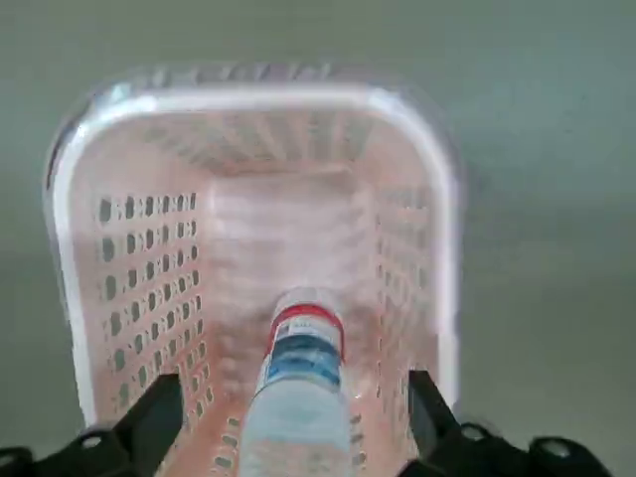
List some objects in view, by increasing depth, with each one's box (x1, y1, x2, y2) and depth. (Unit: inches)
- clear plastic bottle: [238, 288, 351, 477]; 7.1 in
- pink plastic basket: [46, 65, 459, 477]; 11.7 in

